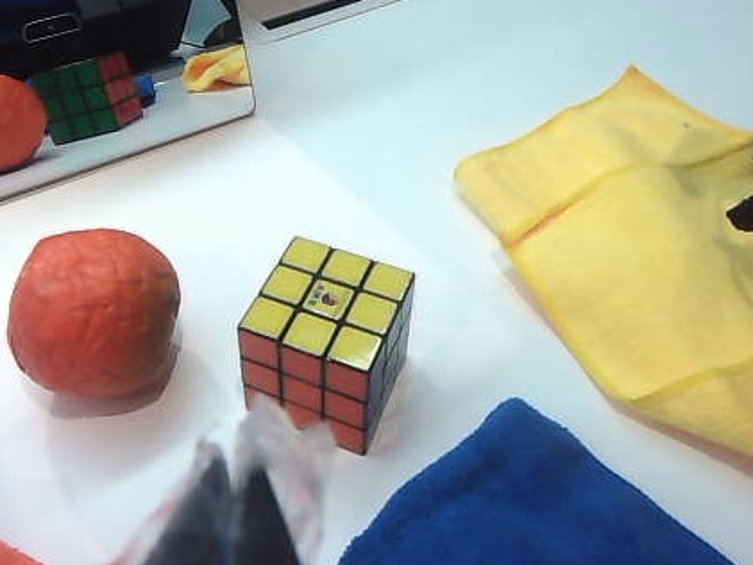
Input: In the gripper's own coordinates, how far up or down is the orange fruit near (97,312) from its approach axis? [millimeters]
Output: For the arm to point straight at the orange fruit near (97,312), its up/down shift in the tool frame is 123 millimeters down.
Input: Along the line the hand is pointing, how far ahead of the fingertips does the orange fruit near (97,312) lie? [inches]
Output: The forward distance from the fingertips along the tool axis to the orange fruit near (97,312) is 7.3 inches.
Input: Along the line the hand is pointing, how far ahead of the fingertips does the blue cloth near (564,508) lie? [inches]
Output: The forward distance from the fingertips along the tool axis to the blue cloth near (564,508) is 5.5 inches.
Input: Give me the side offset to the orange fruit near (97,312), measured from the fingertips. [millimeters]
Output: The side offset from the fingertips to the orange fruit near (97,312) works out to 76 millimeters to the left.
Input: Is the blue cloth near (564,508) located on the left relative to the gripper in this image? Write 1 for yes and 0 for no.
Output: 0
